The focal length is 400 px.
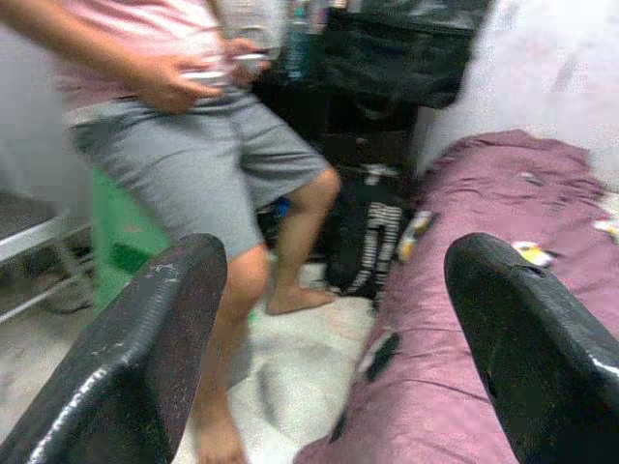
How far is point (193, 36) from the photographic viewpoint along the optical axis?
2.500 feet

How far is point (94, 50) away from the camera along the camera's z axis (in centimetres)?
62.5

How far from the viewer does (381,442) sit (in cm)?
50.3

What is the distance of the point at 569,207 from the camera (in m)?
1.069

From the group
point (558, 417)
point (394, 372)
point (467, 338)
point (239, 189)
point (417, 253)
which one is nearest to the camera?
point (558, 417)

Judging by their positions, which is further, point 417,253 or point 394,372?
point 417,253

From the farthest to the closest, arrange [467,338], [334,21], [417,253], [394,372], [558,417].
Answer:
[334,21]
[417,253]
[394,372]
[467,338]
[558,417]

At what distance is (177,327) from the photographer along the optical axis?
0.227 ft

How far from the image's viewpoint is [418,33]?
3.372ft

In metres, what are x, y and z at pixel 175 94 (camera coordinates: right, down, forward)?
(-0.233, -0.235, 0.664)

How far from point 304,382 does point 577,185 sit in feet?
3.314

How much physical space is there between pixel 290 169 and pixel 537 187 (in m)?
0.742

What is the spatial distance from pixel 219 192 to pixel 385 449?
0.497m

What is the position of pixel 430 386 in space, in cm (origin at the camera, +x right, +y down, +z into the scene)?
(17.5, 22.8, 58.2)

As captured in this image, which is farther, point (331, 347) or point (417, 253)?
point (331, 347)

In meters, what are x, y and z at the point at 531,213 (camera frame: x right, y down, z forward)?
(0.573, -0.052, 1.024)

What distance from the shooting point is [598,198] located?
122.9cm

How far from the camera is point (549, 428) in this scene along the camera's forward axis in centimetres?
6.4

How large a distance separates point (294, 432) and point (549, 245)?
2.385 feet

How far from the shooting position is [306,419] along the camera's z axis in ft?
3.099

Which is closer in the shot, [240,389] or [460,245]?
[460,245]

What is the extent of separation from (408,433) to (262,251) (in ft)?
1.277

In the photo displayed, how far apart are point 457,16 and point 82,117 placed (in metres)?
0.980
